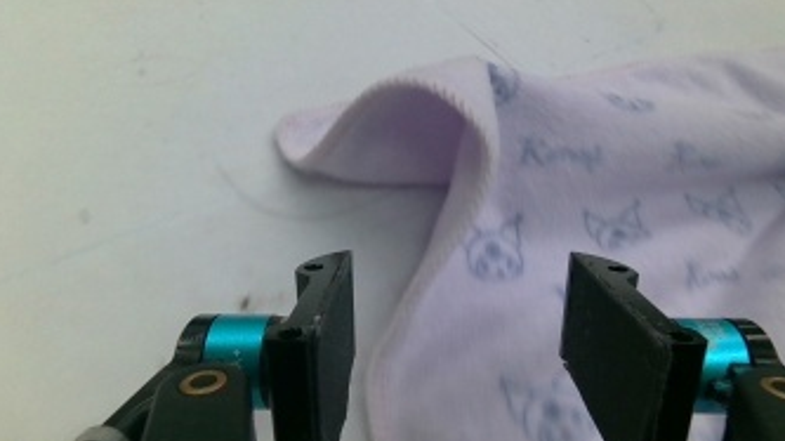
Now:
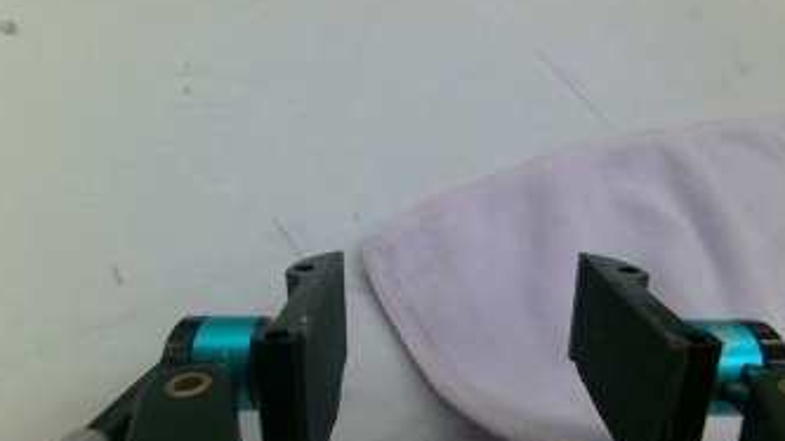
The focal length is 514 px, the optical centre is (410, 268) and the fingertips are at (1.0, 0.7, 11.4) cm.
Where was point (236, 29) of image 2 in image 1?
[185, 21]
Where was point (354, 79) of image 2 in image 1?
[290, 54]
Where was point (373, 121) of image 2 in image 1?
[307, 87]
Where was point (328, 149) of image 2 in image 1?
[267, 111]
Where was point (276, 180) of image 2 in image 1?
[221, 137]
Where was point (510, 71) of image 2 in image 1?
[434, 40]
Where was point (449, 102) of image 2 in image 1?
[376, 68]
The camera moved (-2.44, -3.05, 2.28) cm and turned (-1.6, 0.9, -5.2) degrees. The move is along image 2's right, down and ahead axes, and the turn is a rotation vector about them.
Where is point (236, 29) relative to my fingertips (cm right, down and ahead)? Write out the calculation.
Match in image 1: (185, 21)
Lens distortion: small
Without the rotation = (185, 21) rotated by (1.6, -0.9, 5.2) degrees = (196, -19)
Shift in y = -19 - 29 = -48 px
Pixels from centre = -19 - 268 = -287 px
Depth = (focal length * move down - pixels from centre * move ahead) / shift = (514 * (-3.05) - (-287) * 2.28) / (-48) = (-1567.7 - (-654.36)) / (-48) = -913.34 / (-48) = 19.0 cm
Right of the camera = (x - centre x) * depth / focal length = (236 - 410) * 19.0 / 514 = -6.4 cm
Down from the camera = (y - centre y) * depth / focal length = (29 - 268) * 19.0 / 514 = -8.8 cm
From the fingertips = (right, down, depth) - fingertips = (-6.4, -8.8, 19.0) - (1.0, 0.7, 11.4) = (-7.4, -9.5, 7.6) cm
Is that point where the fingertips would close? no
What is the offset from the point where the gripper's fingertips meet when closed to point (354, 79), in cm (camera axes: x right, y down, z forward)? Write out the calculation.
Match in image 1: (290, 54)
Lens distortion: small
Without the rotation = (290, 54) rotated by (1.6, -0.9, 5.2) degrees = (301, 26)
Shift in x = 301 - 354 = -53 px
Pixels from centre = 301 - 410 = -109 px
Depth = (focal length * move right - pixels from centre * move ahead) / shift = (514 * (-2.44) - (-109) * 2.28) / (-53) = (-1254.16 - (-248.52)) / (-53) = -1005.64 / (-53) = 19.0 cm
Right of the camera = (x - centre x) * depth / focal length = (354 - 410) * 19.0 / 514 = -2.1 cm
Down from the camera = (y - centre y) * depth / focal length = (79 - 268) * 19.0 / 514 = -7.0 cm
From the fingertips = (right, down, depth) - fingertips = (-2.1, -7.0, 19.0) - (1.0, 0.7, 11.4) = (-3.1, -7.7, 7.6) cm
Is that point where the fingertips would close? no
